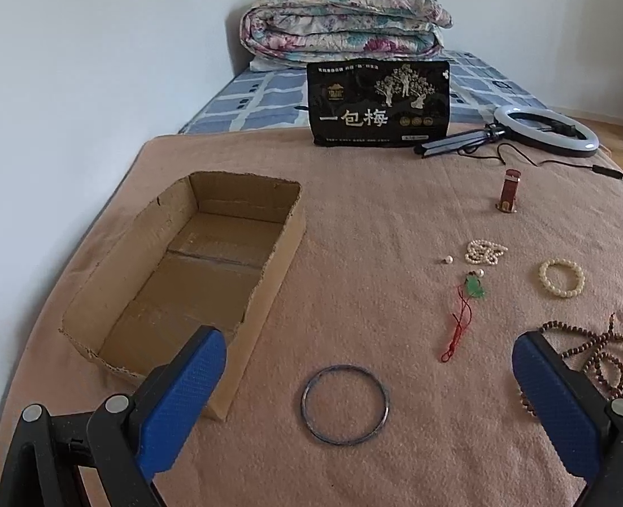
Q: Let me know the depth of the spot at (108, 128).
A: Approximately 50.5 cm
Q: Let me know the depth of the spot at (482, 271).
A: Approximately 33.3 cm
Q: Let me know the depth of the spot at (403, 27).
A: Approximately 97.9 cm
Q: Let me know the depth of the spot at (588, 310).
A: Approximately 27.7 cm
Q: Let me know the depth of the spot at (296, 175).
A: Approximately 51.6 cm
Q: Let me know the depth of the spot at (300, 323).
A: Approximately 32.0 cm
